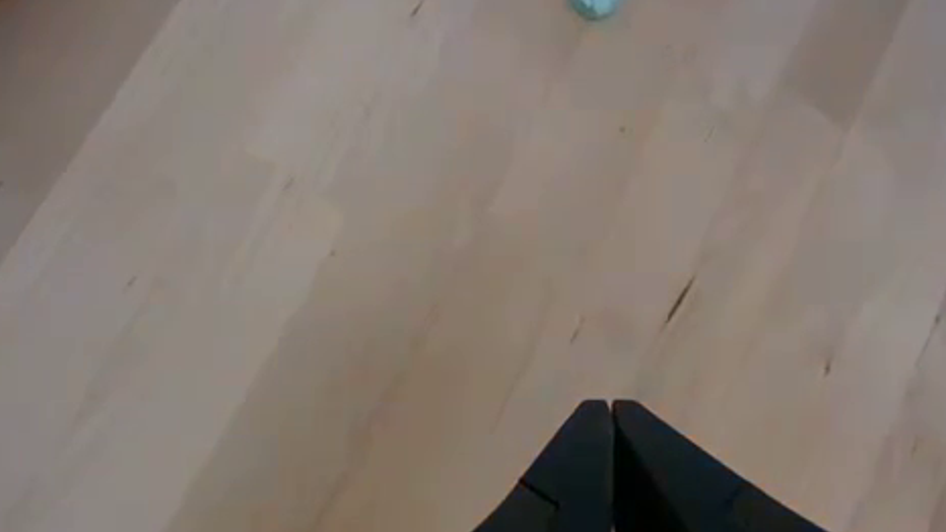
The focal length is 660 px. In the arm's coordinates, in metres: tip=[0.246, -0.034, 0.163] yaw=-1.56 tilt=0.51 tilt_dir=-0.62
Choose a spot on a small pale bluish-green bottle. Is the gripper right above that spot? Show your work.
Small pale bluish-green bottle: pixel (593, 5)
Where the gripper would land: (438, 390)
Gap right in the image ~ 0.065 m
Gap up in the image ~ 0.169 m
Image right, in the arm's axes = (cos(yaw), sin(yaw)) = (cos(-1.56), sin(-1.56)) = (0.011, -1.000)
Image up, in the arm's axes = (-sin(yaw), cos(yaw)) = (1.000, 0.011)
Move = gap right * image right + gap up * image up = 0.065 * (0.011, -1.000) + 0.169 * (1.000, 0.011) = (0.170, -0.063) m
Target = tip + move = (0.246, -0.034) + (0.170, -0.063) = (0.416, -0.097) m
Distance to move = sqrt(0.170**2 + (-0.063)**2) = 0.181 m
Lined up (within 0.02 m)? 0.181 >= 0.02, so no
